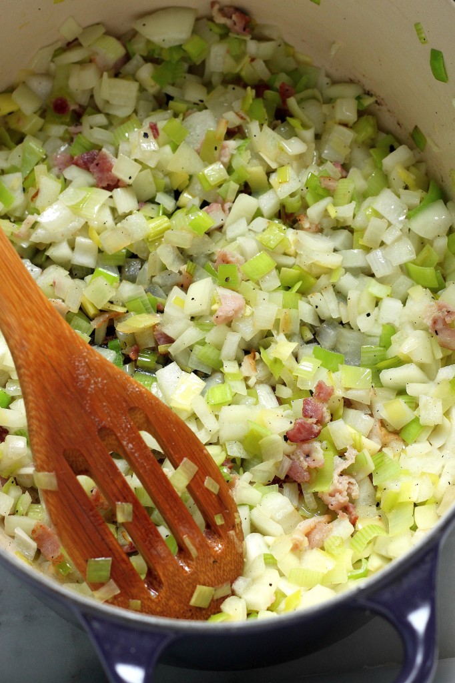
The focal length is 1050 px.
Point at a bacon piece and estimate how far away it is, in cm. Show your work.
Location: (341, 485)
Endpoints: (338, 513), (349, 446)
Size in the image = sqrt((349 - 338)^2 + (513 - 446)^2) = 68 px
Actual size ≈ 2.6 cm
Depth = focal length * actual size / size in the image = 1050 * 2.6 / 68 = 40.1 cm
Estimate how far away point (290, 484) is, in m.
0.408
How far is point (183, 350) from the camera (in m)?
0.428
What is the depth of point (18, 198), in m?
0.431
